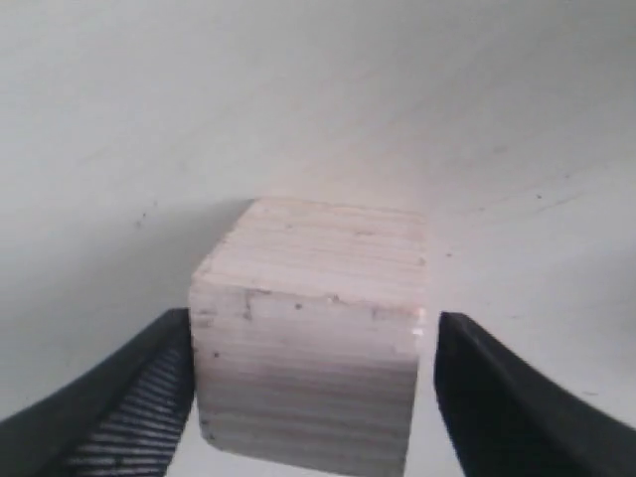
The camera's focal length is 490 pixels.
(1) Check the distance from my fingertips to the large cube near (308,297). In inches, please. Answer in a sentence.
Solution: From the fingertips, the distance to the large cube near (308,297) comes to 1.1 inches.
